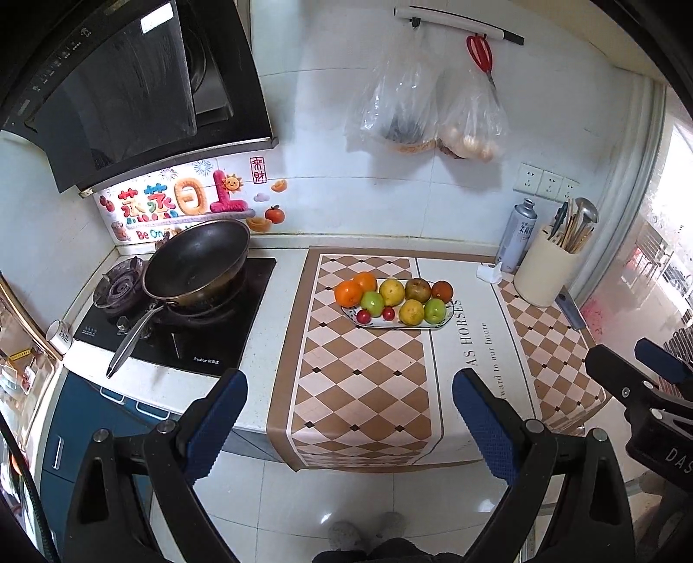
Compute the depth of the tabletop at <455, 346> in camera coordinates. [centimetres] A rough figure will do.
57 centimetres
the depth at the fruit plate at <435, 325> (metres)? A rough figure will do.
0.59 metres
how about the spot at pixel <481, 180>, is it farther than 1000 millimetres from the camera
no
